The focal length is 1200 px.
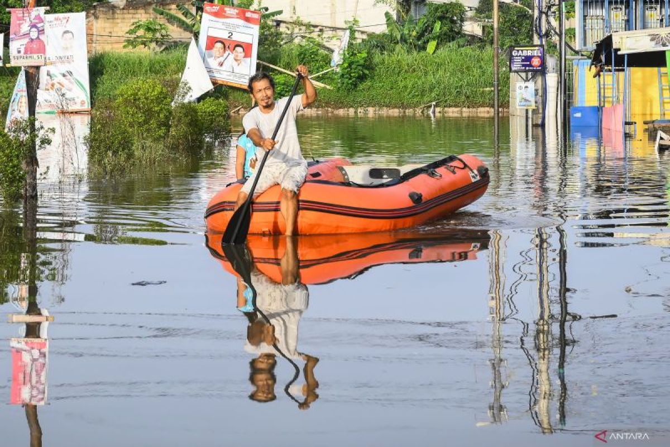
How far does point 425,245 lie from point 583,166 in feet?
31.7

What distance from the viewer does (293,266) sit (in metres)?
9.88

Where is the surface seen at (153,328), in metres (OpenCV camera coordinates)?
(-1.12, 0.65, 7.38)

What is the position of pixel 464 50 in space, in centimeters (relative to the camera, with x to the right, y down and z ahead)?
(513, -685, 4728)

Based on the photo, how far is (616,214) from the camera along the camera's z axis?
13148 millimetres

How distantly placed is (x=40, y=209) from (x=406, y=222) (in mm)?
4587

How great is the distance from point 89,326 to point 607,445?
3666mm

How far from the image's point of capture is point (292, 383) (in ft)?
19.6

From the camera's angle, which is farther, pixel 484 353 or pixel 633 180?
pixel 633 180

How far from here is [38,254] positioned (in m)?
10.6

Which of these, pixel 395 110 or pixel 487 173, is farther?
pixel 395 110

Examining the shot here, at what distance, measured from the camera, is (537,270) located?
9.45 metres

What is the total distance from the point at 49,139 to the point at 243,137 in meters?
3.36

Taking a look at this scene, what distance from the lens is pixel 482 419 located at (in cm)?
532

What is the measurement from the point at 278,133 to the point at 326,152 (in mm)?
13386

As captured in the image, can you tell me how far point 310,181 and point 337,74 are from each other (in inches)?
1445

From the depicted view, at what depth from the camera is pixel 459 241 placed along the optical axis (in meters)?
11.4

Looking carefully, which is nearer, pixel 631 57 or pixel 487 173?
pixel 487 173

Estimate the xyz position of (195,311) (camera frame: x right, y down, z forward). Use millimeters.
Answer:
(-928, 583, 7941)

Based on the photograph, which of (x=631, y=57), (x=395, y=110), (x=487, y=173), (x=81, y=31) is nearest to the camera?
(x=487, y=173)

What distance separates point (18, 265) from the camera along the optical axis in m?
9.97

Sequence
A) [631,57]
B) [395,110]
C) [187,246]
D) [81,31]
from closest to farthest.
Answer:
[187,246] → [631,57] → [81,31] → [395,110]

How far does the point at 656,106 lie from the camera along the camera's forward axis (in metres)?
31.6
